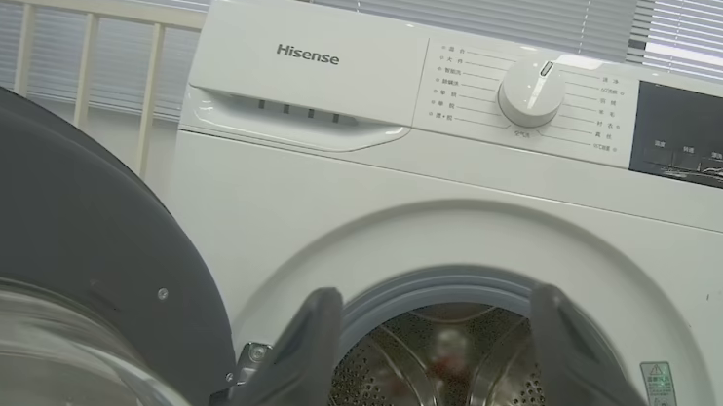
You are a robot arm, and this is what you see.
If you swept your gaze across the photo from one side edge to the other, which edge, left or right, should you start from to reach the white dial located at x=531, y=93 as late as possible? left
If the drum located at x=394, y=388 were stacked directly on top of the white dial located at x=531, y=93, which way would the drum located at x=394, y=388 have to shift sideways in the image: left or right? right
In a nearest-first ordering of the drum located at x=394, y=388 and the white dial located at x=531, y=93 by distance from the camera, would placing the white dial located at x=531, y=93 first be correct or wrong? correct
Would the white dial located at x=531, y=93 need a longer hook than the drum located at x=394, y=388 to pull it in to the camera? no
